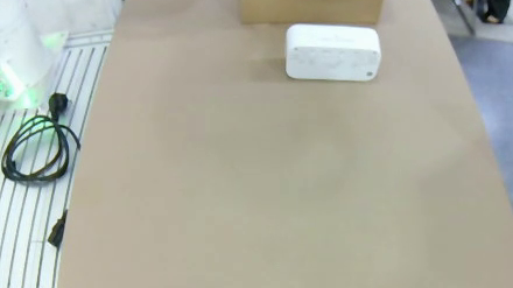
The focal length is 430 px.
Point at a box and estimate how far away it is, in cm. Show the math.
Pixel: (331, 51)
Edges: (284, 51), (380, 54)
Apparent size = sqrt((380 - 284)^2 + (54 - 51)^2) = 96 px
Real size ≈ 13.6 cm
Distance from the camera = focal length * real size / apparent size = 430 * 13.6 / 96 = 60.9 cm
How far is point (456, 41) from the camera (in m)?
2.077
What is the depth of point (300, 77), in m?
0.620
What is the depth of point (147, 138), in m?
0.559
